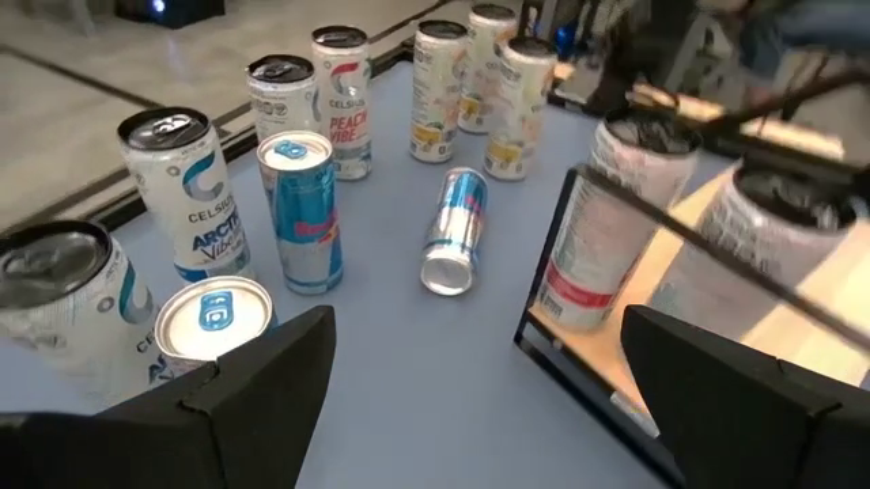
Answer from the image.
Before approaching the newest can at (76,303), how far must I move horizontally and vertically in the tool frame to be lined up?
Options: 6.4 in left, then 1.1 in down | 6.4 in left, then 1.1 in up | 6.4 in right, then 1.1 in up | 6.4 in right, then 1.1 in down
6.4 in left, then 1.1 in down
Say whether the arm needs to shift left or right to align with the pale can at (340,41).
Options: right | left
left
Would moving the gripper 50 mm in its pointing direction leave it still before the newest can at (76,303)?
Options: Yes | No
Yes
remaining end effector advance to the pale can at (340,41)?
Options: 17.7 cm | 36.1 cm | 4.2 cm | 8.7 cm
36.1 cm
